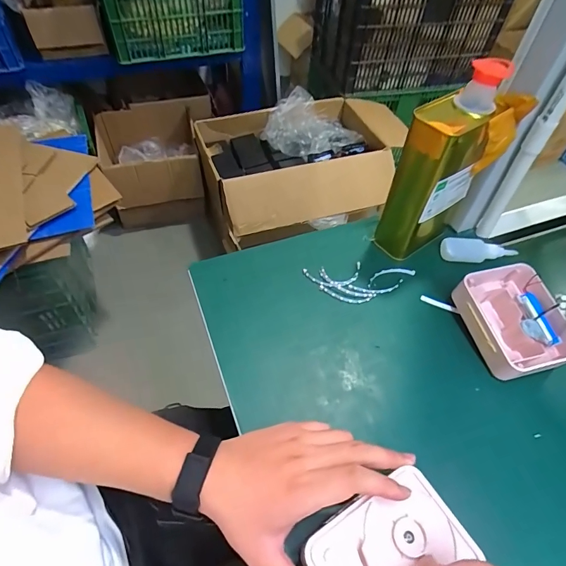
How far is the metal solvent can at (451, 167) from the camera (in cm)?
49.4
